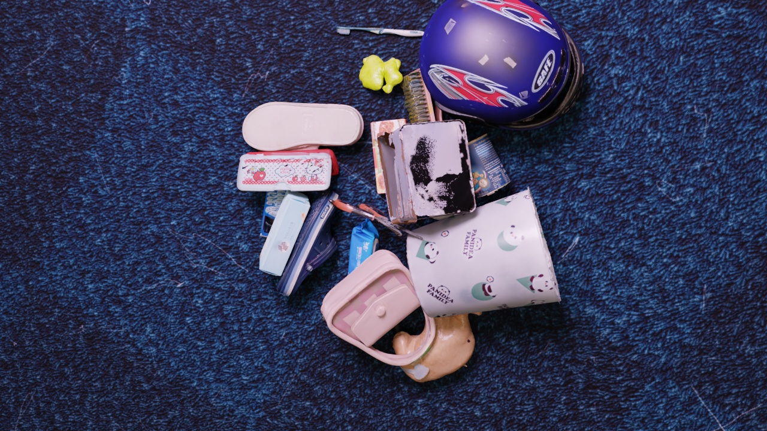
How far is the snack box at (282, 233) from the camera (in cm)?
117.2
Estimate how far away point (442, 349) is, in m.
1.14
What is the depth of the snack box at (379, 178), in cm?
116.6
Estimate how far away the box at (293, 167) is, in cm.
115.7
